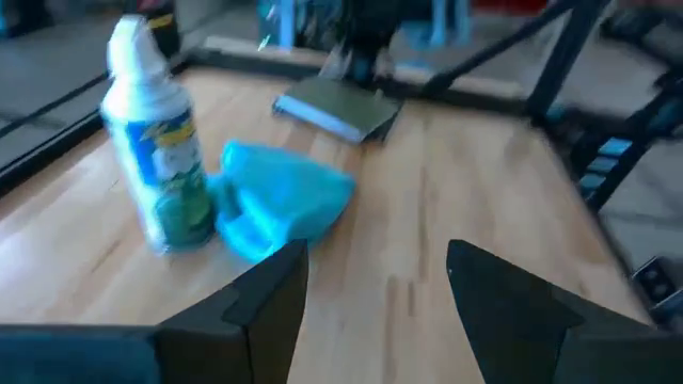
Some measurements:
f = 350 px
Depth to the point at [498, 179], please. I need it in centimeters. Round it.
About 53 cm.
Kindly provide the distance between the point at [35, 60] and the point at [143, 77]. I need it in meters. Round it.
About 3.04 m.
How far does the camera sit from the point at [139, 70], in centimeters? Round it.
About 25 cm.
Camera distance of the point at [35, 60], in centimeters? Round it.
About 238 cm.
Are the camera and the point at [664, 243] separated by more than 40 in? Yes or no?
Yes.
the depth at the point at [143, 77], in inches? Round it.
About 10 in.
